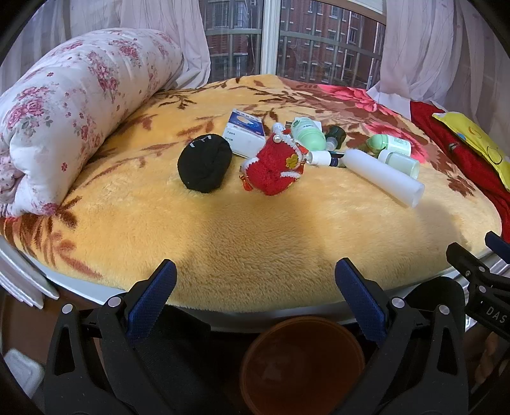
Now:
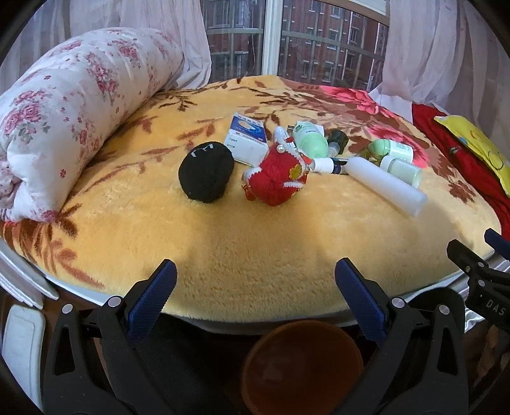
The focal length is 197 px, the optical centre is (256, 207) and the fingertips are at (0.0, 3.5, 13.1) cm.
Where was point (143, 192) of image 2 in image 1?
[142, 184]
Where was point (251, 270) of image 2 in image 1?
[248, 257]
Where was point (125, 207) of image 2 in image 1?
[124, 199]
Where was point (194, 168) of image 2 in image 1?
[192, 159]
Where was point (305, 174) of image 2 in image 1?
[302, 164]
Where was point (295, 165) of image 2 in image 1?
[292, 155]
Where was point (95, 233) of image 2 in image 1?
[94, 224]
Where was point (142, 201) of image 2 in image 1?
[140, 193]
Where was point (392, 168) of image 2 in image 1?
[390, 160]
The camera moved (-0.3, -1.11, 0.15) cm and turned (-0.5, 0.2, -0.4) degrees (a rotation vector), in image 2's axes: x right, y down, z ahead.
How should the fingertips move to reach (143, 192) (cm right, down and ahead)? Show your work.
Same point in image 1: (142, 184)
Lens distortion: large, but it has little effect on this depth
Without the rotation = (142, 184) rotated by (0.5, -0.2, 0.4) degrees = (141, 181)
Shift in y = 181 - 192 = -11 px
Pixels from centre = 181 - 207 = -26 px
Depth = (focal length * move down - pixels from centre * move ahead) / shift = (197 * (-1.11) - (-26) * 0.15) / (-11) = (-218.67 - (-3.9)) / (-11) = -214.77 / (-11) = 19.5 cm
Right of the camera ~ -12.7 cm
Down from the camera ~ -1.8 cm
Offset = (right, down, depth) - fingertips = (-12.7, -1.8, 19.5) - (0.0, 3.5, 13.1) = (-12.7, -5.3, 6.4) cm
If I closed now, would that point be between the fingertips? no
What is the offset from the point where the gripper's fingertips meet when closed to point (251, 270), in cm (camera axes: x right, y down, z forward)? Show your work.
Same point in image 1: (248, 257)
Lens distortion: small
Without the rotation = (248, 257) rotated by (0.5, -0.2, 0.4) degrees = (247, 255)
Shift in y = 255 - 270 = -15 px
Pixels from centre = 255 - 207 = 48 px
Depth = (focal length * move down - pixels from centre * move ahead) / shift = (197 * (-1.11) - 48 * 0.15) / (-15) = (-218.67 - 7.2) / (-15) = -225.87 / (-15) = 15.1 cm
Right of the camera ~ -0.4 cm
Down from the camera ~ 5.0 cm
Offset = (right, down, depth) - fingertips = (-0.4, 5.0, 15.1) - (0.0, 3.5, 13.1) = (-0.4, 1.5, 2.0) cm
If I closed now, would that point be between the fingertips? no
